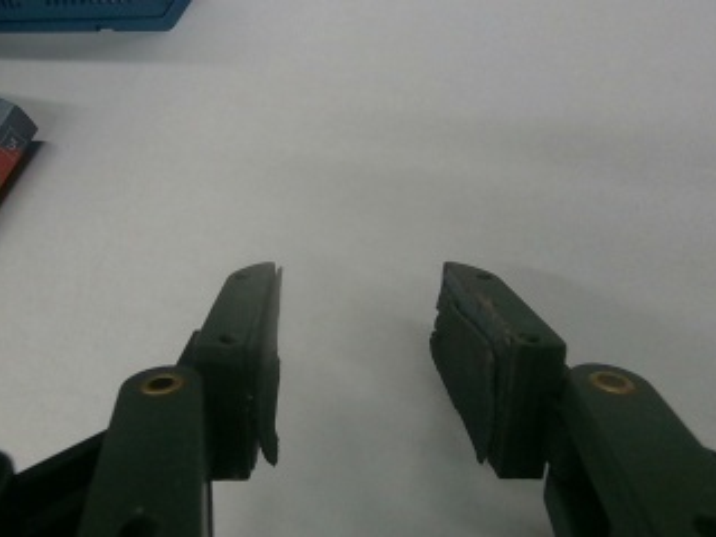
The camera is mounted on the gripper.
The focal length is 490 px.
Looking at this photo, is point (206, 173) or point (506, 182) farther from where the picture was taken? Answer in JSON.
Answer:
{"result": "point (206, 173)"}
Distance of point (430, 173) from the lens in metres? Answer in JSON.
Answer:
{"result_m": 0.146}
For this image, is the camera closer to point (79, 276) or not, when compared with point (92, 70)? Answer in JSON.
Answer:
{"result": true}
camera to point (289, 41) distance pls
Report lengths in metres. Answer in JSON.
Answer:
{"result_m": 0.191}
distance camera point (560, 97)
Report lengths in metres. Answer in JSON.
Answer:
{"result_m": 0.147}
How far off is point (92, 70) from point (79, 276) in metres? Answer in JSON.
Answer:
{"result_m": 0.116}
